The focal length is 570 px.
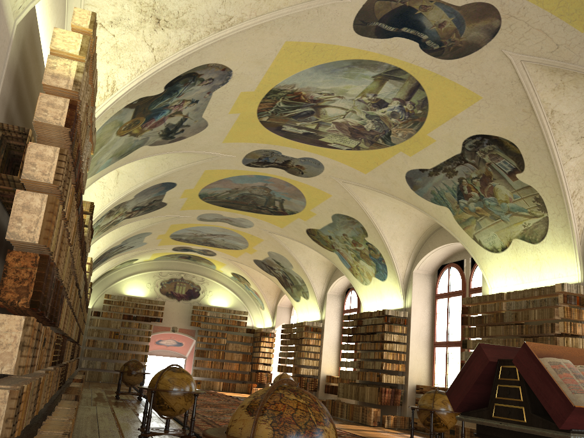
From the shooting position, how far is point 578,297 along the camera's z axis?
38.9 feet

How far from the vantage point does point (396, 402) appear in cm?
1847

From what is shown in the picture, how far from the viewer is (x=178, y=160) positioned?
53.1 feet

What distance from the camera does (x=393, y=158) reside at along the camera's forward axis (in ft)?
49.1

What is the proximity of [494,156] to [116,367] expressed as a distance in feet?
84.1

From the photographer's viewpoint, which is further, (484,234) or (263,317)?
(263,317)

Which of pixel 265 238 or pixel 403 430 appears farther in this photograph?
pixel 265 238

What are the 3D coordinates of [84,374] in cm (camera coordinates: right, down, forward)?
(-967, 724, 2648)

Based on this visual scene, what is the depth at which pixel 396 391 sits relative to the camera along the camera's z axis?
60.8ft

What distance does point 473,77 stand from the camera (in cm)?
1097

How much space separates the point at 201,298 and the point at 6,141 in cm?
2985

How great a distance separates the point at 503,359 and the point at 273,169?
1242 centimetres

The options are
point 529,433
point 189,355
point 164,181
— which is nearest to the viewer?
point 529,433

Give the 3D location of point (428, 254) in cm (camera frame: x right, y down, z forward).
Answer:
(462, 121, 1908)

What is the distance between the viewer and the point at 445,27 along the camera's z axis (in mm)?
9809

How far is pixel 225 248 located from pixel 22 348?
2480cm

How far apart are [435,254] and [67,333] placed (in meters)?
12.0

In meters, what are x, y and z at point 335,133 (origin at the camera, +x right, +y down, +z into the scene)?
(1.12, -2.18, 14.55)

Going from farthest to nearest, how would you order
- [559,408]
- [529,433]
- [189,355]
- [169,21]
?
[189,355] → [169,21] → [529,433] → [559,408]

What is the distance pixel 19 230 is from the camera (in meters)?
5.06

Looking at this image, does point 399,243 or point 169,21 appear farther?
point 399,243

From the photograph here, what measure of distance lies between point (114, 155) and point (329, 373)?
17.2 metres

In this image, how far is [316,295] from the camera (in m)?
26.9
